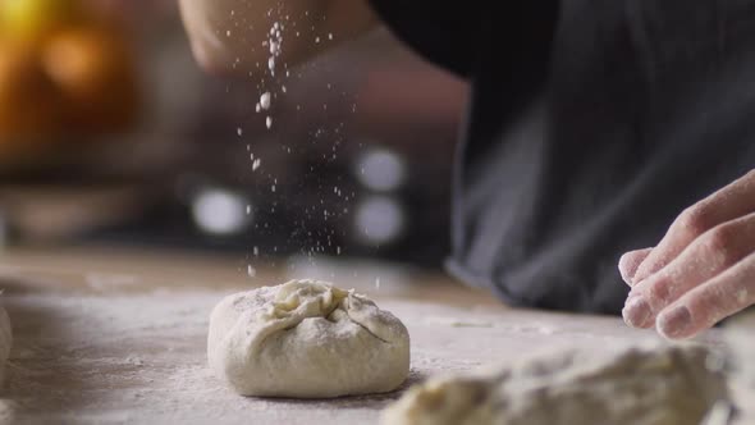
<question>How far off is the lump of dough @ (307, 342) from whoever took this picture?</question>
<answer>~72.3 centimetres.</answer>
